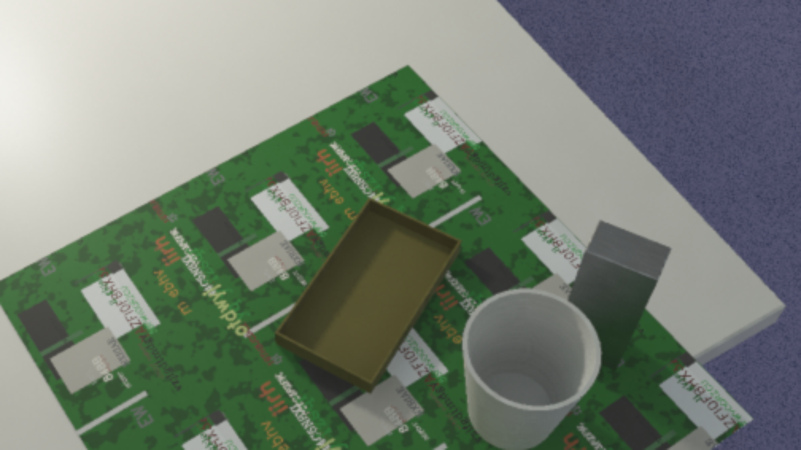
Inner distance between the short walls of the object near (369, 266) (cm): 13.5
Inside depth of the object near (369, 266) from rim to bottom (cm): 1.5
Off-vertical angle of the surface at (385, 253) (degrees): 90
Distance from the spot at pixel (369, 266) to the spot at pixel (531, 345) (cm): 14.5
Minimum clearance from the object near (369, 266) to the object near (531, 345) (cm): 5.8
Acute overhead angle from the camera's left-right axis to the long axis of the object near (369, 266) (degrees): 62
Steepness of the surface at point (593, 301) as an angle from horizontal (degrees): 90
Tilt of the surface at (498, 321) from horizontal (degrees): 82
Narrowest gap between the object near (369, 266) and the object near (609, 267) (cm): 9.2
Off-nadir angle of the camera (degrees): 35
